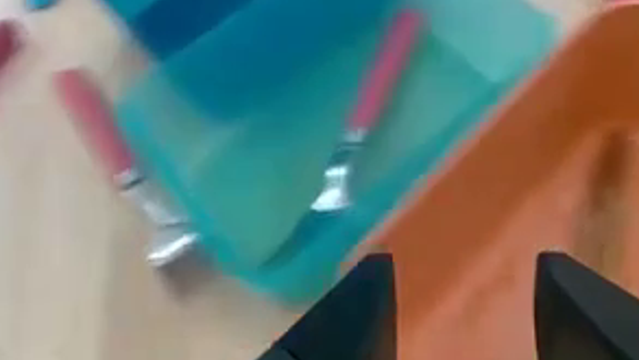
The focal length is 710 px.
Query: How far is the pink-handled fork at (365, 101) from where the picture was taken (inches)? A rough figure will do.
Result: About 15 in
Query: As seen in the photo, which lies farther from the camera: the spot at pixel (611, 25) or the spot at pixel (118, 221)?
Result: The spot at pixel (118, 221)
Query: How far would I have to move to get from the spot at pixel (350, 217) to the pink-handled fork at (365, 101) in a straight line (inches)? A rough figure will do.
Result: About 3 in
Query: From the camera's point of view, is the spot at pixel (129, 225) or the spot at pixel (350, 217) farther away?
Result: The spot at pixel (129, 225)
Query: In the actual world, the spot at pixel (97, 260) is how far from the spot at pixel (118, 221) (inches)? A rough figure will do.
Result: About 1 in
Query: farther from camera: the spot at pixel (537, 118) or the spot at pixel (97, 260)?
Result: The spot at pixel (97, 260)
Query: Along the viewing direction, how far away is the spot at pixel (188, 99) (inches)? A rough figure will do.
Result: About 15 in
